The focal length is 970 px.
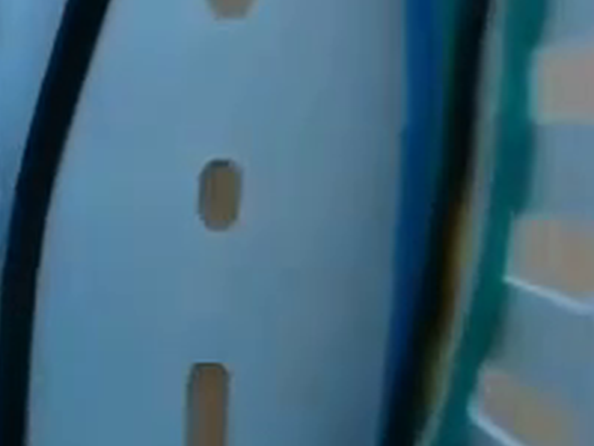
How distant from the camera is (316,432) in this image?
9.3 cm

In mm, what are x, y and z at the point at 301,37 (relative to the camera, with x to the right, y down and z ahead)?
(0, -16, 88)

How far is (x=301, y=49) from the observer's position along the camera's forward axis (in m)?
0.088

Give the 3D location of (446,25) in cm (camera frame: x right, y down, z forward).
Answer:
(1.2, -1.6, 8.8)

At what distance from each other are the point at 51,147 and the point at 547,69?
0.136 ft

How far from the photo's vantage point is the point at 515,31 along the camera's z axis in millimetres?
86

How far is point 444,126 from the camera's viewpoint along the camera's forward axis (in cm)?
8.9

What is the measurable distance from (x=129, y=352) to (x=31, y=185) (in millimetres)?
18

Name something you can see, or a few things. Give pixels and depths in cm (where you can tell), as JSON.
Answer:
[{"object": "cables", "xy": [461, 239]}, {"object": "white slotted duct", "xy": [221, 388], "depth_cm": 9.0}]

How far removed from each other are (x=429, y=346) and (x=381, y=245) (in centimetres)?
1.0

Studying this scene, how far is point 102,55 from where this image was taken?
8.5cm

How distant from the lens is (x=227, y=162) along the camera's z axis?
0.088 meters

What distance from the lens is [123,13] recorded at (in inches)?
3.32

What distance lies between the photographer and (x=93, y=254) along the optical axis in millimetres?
86
